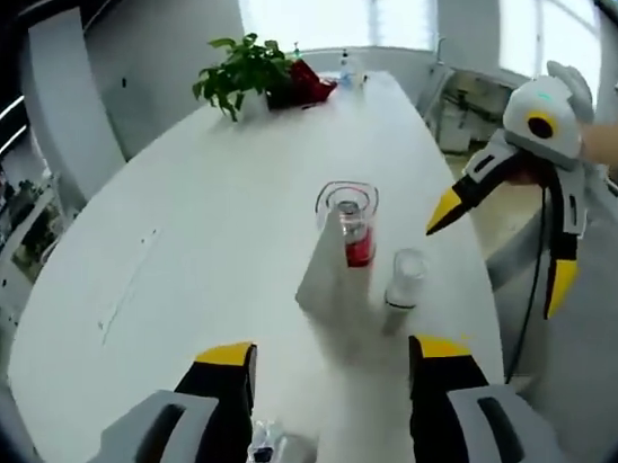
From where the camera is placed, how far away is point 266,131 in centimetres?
70.4

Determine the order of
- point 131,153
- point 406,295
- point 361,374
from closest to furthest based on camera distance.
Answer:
point 406,295
point 361,374
point 131,153

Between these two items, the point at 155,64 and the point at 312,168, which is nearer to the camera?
the point at 312,168

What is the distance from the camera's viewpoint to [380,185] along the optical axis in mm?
430

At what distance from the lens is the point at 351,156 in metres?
0.519

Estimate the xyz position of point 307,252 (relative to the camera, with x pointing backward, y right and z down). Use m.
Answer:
(-0.342, -0.003, 0.031)

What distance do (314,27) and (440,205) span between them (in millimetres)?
2276

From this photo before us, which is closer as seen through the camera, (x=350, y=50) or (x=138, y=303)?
(x=138, y=303)

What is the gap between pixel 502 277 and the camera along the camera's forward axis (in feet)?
0.820

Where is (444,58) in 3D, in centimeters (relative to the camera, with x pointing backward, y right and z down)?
(-143.8, 117.0, -154.1)

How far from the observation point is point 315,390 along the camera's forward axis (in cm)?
21.0

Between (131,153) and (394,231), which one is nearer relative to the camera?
(394,231)

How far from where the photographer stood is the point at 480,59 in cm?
132.9

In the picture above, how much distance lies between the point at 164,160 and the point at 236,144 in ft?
0.977

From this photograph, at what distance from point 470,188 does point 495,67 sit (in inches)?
98.38

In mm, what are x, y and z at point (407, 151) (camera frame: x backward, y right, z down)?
(-512, 232, -191)

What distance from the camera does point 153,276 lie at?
346mm

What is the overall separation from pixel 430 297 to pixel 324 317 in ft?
0.672

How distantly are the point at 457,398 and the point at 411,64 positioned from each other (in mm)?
2357

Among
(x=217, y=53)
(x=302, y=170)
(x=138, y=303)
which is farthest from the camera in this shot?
(x=217, y=53)

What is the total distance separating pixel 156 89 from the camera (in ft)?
6.557

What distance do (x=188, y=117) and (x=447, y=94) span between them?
81.90 inches

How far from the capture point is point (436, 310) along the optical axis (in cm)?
24.9
